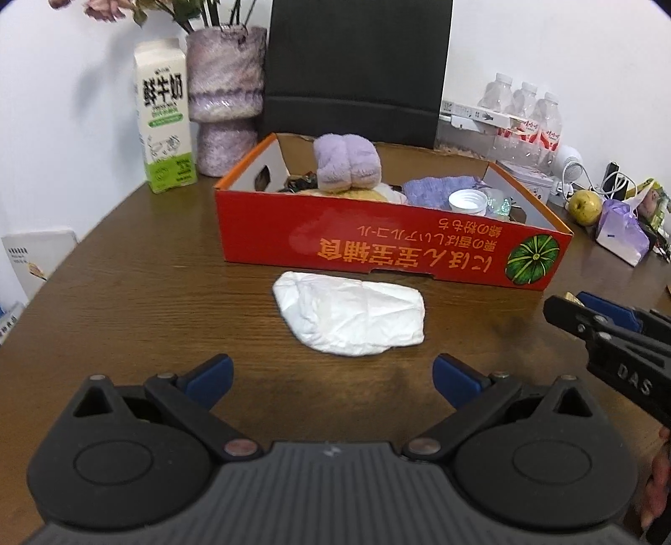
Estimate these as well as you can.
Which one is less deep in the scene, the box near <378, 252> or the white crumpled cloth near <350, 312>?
The white crumpled cloth
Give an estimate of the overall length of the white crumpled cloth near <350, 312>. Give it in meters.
0.105 meters
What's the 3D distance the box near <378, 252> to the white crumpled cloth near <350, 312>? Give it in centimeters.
6.5 centimeters
